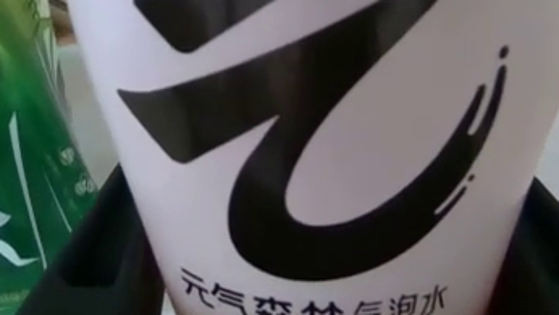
Looking at this photo, is point [335, 272] farther from the camera than point [67, 184]? Write 1 for yes and 0 for no. 0
camera-to-point [57, 173] minus camera-to-point [188, 222]? Measure in cm. 10 centimeters
Find which of point [5, 0] and point [496, 188] lies farther from the camera. point [5, 0]
Estimate how far from the lens point [13, 123] is. Measure in cm. 15 centimeters
how far apart point [67, 184] and point [5, 0]
Measure in cm. 6 centimeters
Next, the distance between point [13, 123] and point [496, 188]. Measure in cm. 14 centimeters
Using depth, how far is point [335, 272] from point [188, 222]? Measure in cm. 2 centimeters
